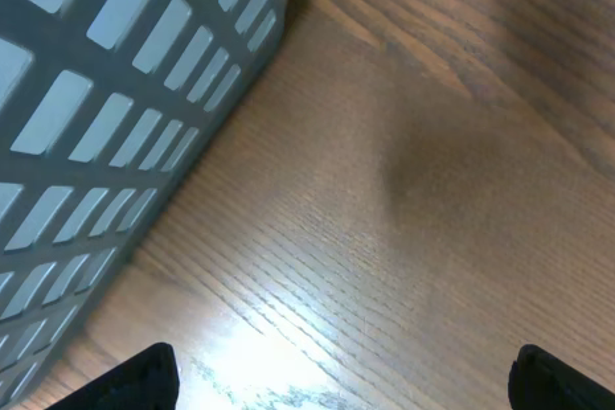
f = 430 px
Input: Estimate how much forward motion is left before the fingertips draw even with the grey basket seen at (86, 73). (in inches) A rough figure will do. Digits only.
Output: 2
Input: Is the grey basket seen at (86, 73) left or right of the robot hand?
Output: left
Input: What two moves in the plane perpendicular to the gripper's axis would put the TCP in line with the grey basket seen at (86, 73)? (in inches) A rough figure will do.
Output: left: 3; up: 2
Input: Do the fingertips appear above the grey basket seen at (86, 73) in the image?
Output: no
